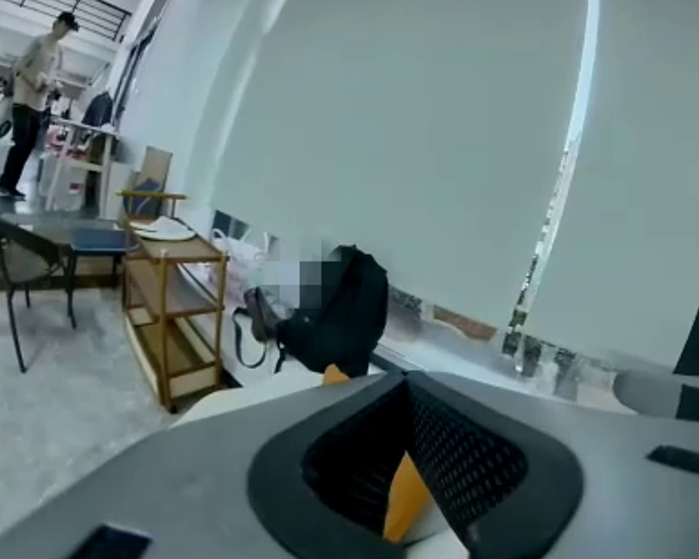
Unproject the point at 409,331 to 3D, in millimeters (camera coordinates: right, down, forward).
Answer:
(317, 285, 1464)

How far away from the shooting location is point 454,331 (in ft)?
4.43

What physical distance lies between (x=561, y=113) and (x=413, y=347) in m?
1.25

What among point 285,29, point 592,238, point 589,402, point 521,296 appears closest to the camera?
point 592,238

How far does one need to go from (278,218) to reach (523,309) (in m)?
1.08

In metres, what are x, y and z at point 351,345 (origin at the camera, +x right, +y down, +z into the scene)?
(0.004, 0.228, 0.951)

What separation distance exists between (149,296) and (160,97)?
1.71m

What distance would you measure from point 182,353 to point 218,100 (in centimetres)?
136.9

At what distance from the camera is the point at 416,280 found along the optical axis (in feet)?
3.14

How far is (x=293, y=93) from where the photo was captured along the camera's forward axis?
3.846ft

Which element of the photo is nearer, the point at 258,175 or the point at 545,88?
the point at 545,88

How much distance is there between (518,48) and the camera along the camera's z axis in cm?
63.0

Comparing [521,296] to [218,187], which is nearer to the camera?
[521,296]

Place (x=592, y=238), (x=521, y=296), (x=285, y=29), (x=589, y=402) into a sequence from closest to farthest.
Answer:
(x=592, y=238) < (x=521, y=296) < (x=589, y=402) < (x=285, y=29)

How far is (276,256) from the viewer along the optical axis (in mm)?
1341

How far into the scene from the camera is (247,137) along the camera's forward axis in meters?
1.36

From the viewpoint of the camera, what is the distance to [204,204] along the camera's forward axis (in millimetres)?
1552

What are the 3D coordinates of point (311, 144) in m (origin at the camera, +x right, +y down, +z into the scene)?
(-0.184, -0.591, 1.133)

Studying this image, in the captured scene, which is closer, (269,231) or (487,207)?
(487,207)

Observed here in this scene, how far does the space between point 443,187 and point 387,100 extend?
1.415ft

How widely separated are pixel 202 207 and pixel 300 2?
133.3 centimetres

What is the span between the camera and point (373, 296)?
0.95 m

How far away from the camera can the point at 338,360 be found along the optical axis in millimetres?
955
